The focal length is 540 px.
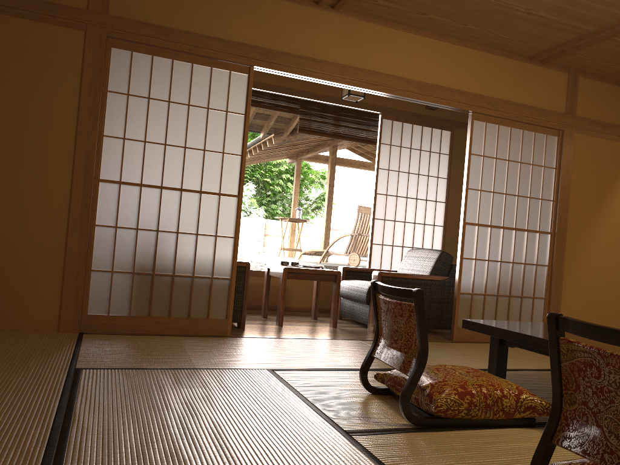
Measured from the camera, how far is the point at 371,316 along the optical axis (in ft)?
15.3

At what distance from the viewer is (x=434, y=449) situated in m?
1.89

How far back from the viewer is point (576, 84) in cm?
489

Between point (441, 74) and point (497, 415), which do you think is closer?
point (497, 415)

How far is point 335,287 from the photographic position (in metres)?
4.72

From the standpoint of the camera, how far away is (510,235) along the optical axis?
8056mm

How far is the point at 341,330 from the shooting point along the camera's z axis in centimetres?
460

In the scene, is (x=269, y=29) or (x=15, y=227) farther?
(x=269, y=29)

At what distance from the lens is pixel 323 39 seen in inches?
158

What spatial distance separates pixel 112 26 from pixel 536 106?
11.5ft

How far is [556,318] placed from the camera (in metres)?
1.49

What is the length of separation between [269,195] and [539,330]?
54.9ft

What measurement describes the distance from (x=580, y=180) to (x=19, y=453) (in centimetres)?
489

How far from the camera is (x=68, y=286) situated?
11.2 feet

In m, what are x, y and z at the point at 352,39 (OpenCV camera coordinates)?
(0.32, -1.56, 4.10)

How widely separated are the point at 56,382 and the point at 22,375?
0.20 metres

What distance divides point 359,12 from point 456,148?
9.20 feet

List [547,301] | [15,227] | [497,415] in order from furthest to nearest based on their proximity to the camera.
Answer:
[547,301] > [15,227] > [497,415]

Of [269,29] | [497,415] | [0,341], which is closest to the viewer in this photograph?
[497,415]

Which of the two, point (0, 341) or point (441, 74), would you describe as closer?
point (0, 341)

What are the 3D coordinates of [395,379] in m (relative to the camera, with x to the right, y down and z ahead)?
(0.39, 0.63, 2.48)

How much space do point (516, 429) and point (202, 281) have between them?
15.4 feet

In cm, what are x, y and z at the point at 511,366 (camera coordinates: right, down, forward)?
(136, 82, 361)
